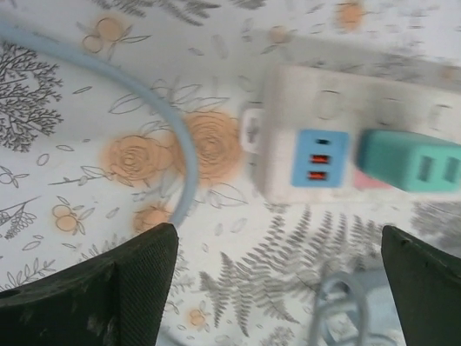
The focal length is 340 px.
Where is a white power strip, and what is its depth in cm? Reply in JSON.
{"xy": [306, 98], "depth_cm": 18.6}
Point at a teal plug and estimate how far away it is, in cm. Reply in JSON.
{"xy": [414, 162], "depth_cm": 16.6}
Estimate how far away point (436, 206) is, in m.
0.287
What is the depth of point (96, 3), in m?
0.165
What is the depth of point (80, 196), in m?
0.190
